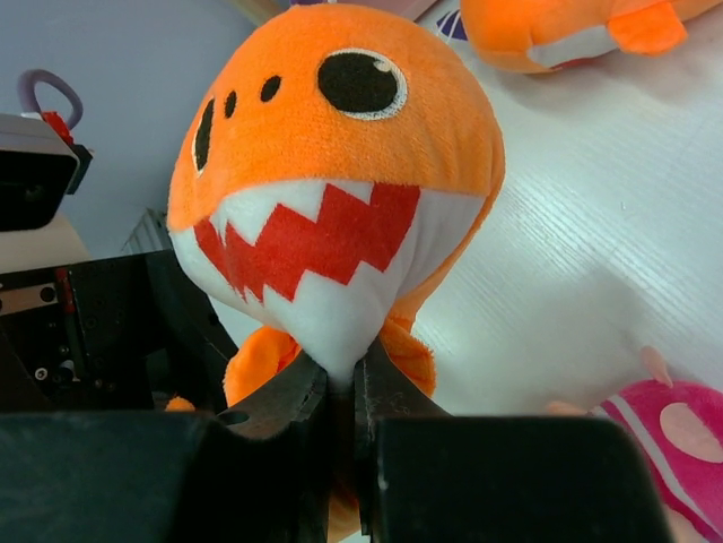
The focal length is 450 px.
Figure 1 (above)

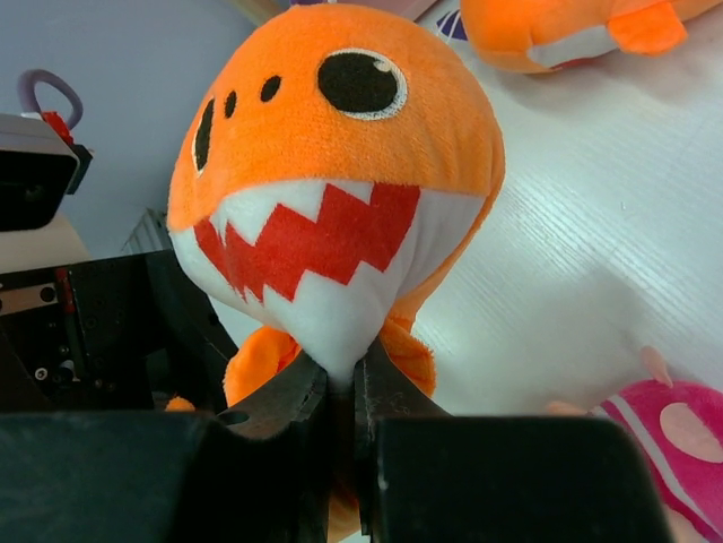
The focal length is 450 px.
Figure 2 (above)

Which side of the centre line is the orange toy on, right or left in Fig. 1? right
